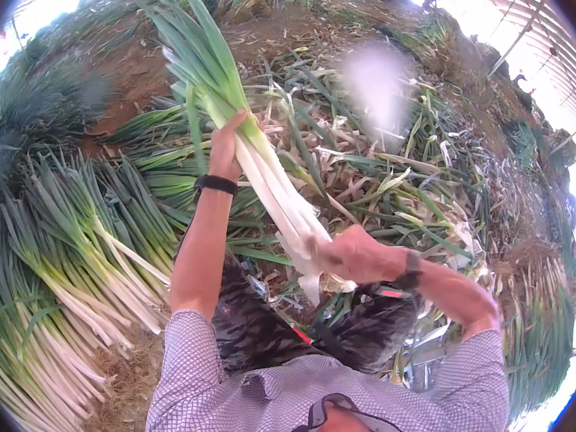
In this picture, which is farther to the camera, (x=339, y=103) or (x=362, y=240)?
(x=339, y=103)

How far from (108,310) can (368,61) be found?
229.8cm

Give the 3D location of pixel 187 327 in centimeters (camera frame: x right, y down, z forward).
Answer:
(-13.0, 14.6, 24.0)

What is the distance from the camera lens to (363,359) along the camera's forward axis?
437mm

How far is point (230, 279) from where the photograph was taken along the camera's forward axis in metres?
0.412

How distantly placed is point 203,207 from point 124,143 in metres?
0.950

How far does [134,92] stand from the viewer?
96.2 centimetres

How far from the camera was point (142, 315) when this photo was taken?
0.538 meters

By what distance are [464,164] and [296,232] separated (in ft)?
4.830

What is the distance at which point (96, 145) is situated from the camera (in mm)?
804

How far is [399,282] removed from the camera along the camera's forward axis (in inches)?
12.00

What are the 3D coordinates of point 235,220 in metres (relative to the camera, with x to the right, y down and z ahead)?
(-0.208, 0.016, 0.862)

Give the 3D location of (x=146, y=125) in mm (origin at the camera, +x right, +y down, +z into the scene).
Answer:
(-702, -449, 870)

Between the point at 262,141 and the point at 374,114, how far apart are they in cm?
105.7

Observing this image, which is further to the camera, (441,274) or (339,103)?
(339,103)

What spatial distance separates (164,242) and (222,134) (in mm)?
607

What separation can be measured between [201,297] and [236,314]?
0.119 m

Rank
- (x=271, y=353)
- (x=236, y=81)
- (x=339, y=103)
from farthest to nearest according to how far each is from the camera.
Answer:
(x=339, y=103) > (x=271, y=353) > (x=236, y=81)

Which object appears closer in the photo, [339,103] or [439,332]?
[439,332]

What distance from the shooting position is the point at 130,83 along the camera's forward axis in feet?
3.247

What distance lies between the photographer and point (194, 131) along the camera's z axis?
0.458 m

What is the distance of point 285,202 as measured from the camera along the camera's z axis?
1.186 ft

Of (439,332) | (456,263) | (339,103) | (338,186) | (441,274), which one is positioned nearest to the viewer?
(441,274)
